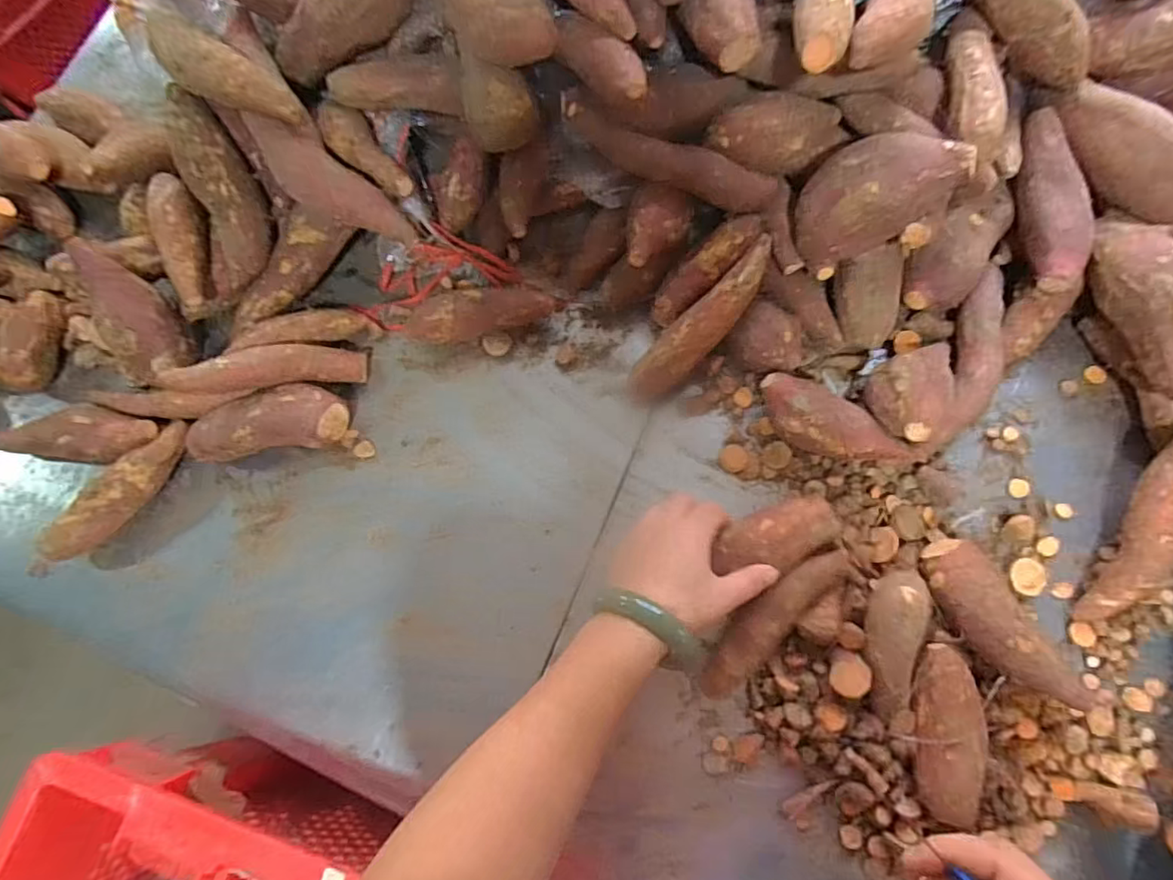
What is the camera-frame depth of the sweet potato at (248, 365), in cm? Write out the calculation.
Edge pixels: (154, 378), (369, 362)
Physical span across the line of sight ~ 19.2 cm
Apparent span = sqrt((369 - 154)**2 + (378 - 362)**2) = 216 px
Focal length ~ 600 px
Distance = focal length * physical span / apparent span = 600 * 19.2 / 216 = 53.3 cm
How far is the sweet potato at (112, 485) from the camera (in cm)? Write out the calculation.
Edge pixels: (43, 566), (186, 424)
Physical span across the line of sight ~ 18.1 cm
Apparent span = sqrt((186 - 43)**2 + (566 - 424)**2) = 202 px
Distance = focal length * physical span / apparent span = 600 * 18.1 / 202 = 53.8 cm
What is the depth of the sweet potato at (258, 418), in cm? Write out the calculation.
Edge pixels: (185, 435), (350, 413)
Physical span across the line of sight ~ 15.2 cm
Apparent span = sqrt((350 - 185)**2 + (435 - 413)**2) = 166 px
Distance = focal length * physical span / apparent span = 600 * 15.2 / 166 = 54.9 cm
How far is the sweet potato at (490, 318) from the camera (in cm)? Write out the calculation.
Edge pixels: (401, 324), (559, 306)
Physical span across the line of sight ~ 14.9 cm
Apparent span = sqrt((559 - 401)**2 + (324 - 306)**2) = 159 px
Distance = focal length * physical span / apparent span = 600 * 14.9 / 159 = 56.2 cm
